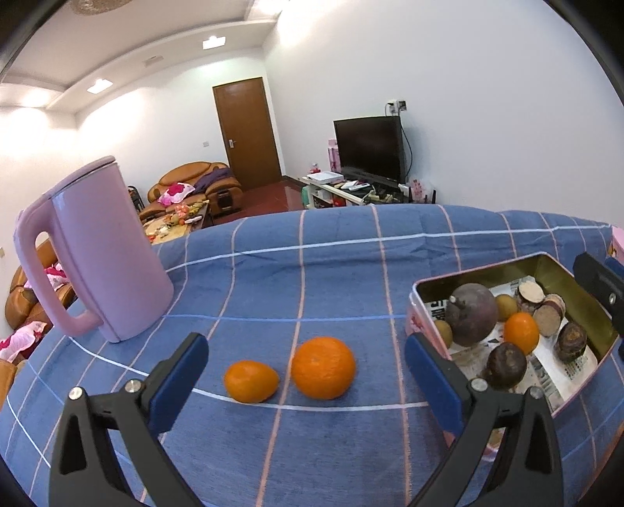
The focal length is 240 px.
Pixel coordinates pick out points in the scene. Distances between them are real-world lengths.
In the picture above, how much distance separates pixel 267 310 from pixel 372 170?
1641mm

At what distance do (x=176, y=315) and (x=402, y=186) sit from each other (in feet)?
4.521

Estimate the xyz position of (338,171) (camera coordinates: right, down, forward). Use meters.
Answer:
(0.320, -0.908, 2.126)

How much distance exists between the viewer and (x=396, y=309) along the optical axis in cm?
22.1

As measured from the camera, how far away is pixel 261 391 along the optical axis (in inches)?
6.02

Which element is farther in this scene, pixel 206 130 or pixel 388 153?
pixel 206 130

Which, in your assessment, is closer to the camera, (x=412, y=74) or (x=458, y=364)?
(x=458, y=364)

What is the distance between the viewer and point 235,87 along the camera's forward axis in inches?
124.68

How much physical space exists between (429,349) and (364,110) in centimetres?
203.5

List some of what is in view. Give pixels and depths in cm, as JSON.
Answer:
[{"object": "tall pink kettle", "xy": [103, 250], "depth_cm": 19.8}, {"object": "small orange", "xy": [252, 381], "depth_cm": 15.4}, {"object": "pink tin", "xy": [414, 308], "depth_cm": 17.1}]

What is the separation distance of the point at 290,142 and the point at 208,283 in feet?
12.057

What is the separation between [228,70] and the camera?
116.25 inches

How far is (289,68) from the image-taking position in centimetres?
242.5

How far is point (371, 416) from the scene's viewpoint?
0.139m

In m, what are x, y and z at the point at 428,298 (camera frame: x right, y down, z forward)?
(0.112, 0.029, 0.195)

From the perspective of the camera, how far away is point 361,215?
10.81 inches

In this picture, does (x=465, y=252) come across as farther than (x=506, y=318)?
Yes

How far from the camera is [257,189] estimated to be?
13.423 feet
